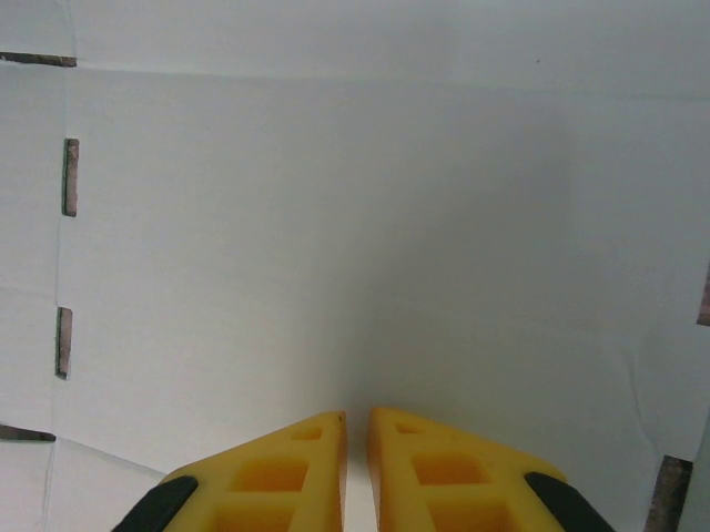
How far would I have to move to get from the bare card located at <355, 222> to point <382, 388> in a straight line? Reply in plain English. ~3.7 centimeters
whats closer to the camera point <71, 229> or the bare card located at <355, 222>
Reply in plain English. The bare card located at <355, 222> is in front.
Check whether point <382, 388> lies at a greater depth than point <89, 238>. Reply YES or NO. NO
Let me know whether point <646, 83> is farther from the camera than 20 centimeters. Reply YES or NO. NO
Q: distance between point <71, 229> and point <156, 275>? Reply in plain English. 3.0 centimeters or so.
